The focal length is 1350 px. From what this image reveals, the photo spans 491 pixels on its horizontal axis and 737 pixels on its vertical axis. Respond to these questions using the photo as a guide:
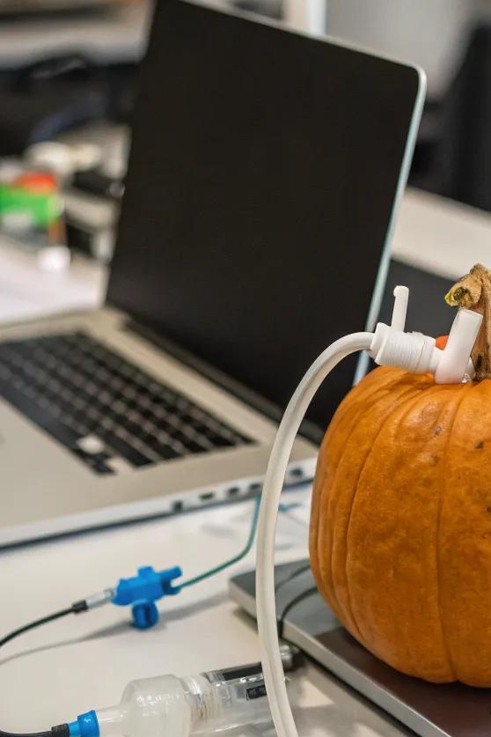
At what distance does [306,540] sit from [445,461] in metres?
0.25

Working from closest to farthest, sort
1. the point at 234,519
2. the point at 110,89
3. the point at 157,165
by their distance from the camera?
1. the point at 234,519
2. the point at 157,165
3. the point at 110,89

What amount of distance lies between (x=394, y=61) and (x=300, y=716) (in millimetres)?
464

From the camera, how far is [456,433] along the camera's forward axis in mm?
700

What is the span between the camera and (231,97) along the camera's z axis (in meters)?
1.15

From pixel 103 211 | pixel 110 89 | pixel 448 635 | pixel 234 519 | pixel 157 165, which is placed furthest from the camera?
pixel 110 89

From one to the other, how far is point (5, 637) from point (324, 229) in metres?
0.40

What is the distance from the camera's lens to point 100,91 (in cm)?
196

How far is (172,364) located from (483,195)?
177 cm

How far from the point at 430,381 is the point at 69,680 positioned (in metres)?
0.27

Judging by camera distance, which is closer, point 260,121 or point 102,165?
point 260,121

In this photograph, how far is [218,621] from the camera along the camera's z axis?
839 millimetres

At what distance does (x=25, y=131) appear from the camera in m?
1.71

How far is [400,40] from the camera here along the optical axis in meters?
4.68

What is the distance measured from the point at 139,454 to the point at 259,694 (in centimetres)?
31

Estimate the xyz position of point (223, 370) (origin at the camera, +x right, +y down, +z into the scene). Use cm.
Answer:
(-2, 0, 114)

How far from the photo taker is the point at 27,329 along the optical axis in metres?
1.27

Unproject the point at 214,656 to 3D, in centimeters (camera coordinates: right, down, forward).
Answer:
(-2, 17, 80)

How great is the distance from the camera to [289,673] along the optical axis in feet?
2.57

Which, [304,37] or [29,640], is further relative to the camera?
[304,37]

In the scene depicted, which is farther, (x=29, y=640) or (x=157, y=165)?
(x=157, y=165)

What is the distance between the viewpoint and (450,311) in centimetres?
109

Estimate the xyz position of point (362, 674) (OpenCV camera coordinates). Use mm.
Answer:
(66, 172, 749)
